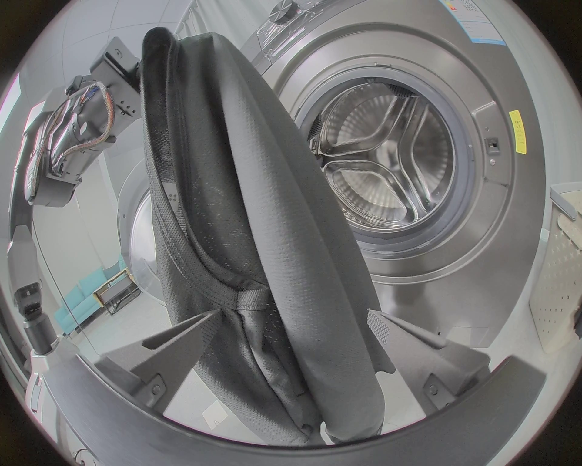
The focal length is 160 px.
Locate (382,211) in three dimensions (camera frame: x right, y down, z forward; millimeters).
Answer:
(324, -77, 514)

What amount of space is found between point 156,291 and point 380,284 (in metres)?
0.559

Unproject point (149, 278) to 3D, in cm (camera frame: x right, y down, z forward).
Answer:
(-37.0, 11.8, 31.4)

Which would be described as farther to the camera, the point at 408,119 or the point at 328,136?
the point at 328,136

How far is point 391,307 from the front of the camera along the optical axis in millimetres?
312

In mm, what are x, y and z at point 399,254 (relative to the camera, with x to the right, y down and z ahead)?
(200, 39, 255)

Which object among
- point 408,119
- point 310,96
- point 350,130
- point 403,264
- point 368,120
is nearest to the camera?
point 310,96

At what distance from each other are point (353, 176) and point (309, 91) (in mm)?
378

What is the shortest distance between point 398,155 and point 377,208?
197 millimetres

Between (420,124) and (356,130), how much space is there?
0.200 metres

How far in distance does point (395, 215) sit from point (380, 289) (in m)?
0.304

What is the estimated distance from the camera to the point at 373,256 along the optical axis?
0.297 meters

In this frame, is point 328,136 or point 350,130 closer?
point 350,130

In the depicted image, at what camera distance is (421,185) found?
0.390 metres

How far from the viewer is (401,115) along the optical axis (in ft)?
1.070

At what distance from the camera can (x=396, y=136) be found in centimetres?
36.2

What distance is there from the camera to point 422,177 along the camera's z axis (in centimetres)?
37.7

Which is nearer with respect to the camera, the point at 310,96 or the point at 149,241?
the point at 310,96

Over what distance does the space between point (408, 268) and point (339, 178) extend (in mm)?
427

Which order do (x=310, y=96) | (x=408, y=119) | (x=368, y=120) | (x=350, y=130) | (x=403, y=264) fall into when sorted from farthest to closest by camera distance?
(x=350, y=130), (x=368, y=120), (x=408, y=119), (x=403, y=264), (x=310, y=96)

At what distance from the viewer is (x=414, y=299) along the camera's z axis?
263mm

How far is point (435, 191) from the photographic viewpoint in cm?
37.3

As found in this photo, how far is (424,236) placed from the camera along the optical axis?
8.46 inches
